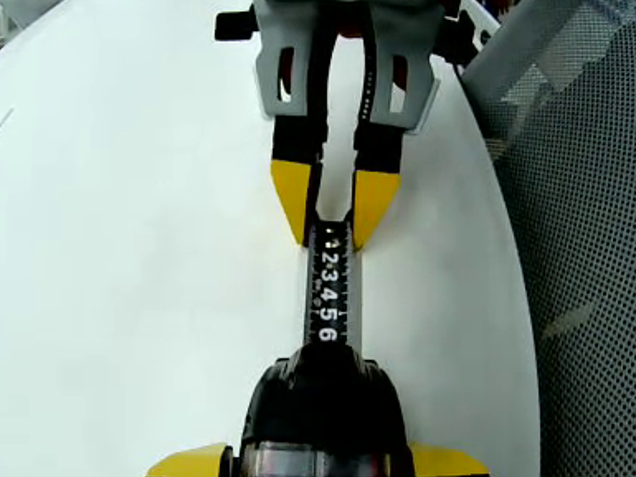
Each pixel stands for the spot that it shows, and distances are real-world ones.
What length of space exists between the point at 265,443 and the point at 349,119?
0.754 feet

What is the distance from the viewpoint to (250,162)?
0.763ft

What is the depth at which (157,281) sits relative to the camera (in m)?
0.186

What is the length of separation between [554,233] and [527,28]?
0.185m

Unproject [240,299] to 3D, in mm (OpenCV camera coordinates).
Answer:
(-41, 31, 179)

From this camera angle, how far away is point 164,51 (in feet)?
1.139

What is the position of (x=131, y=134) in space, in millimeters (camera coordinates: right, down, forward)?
(-158, -91, 261)

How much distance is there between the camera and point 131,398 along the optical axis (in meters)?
0.150

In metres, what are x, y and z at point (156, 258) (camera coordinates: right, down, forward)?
(-0.097, 0.010, 0.195)

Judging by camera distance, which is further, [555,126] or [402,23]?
[555,126]

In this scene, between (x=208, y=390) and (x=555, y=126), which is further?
(x=555, y=126)

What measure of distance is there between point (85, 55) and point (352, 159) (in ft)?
1.532

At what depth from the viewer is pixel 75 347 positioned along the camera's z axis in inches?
6.48

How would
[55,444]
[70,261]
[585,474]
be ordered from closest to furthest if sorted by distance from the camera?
[585,474]
[55,444]
[70,261]

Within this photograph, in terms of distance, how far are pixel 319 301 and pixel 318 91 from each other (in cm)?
10.6

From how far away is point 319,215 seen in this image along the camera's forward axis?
0.681 ft

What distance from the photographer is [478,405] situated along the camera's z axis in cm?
14.5

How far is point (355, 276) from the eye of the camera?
0.182 meters

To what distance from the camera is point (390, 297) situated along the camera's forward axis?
178 mm

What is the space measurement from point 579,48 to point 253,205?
0.267 metres

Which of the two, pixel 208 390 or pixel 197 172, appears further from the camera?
pixel 197 172

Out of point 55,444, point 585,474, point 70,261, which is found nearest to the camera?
point 585,474

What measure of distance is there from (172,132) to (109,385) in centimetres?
19.2
